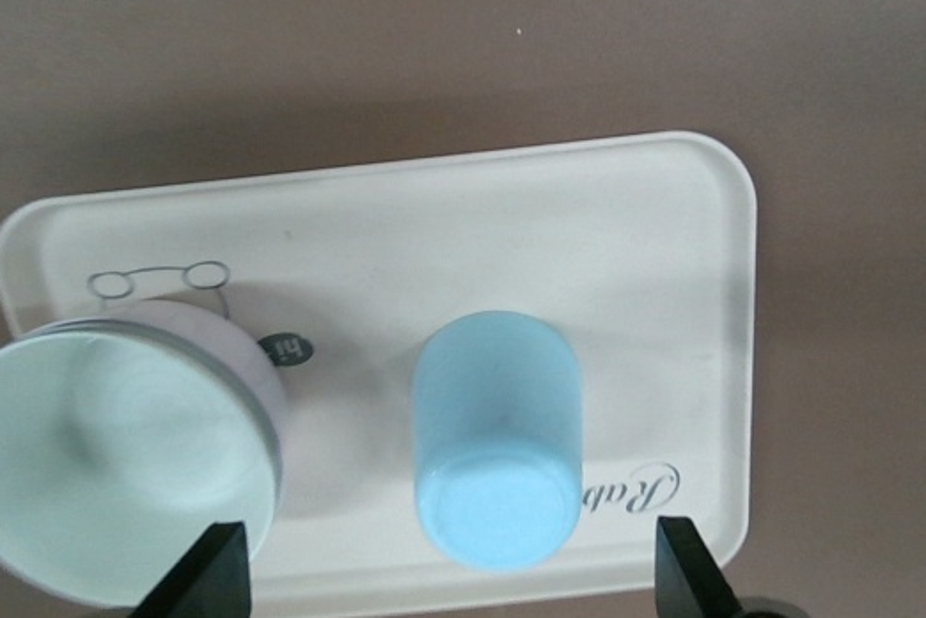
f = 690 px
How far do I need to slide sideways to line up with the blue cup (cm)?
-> right 1.0 cm
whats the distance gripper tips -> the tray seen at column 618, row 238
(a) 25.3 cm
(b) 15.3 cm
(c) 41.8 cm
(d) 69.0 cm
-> b
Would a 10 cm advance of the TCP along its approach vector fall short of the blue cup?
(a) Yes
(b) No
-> b
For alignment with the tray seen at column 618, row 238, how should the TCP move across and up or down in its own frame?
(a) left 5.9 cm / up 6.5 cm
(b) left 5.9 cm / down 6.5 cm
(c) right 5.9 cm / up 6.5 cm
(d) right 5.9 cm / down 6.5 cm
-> c
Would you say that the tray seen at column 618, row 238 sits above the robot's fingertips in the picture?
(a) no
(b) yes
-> b
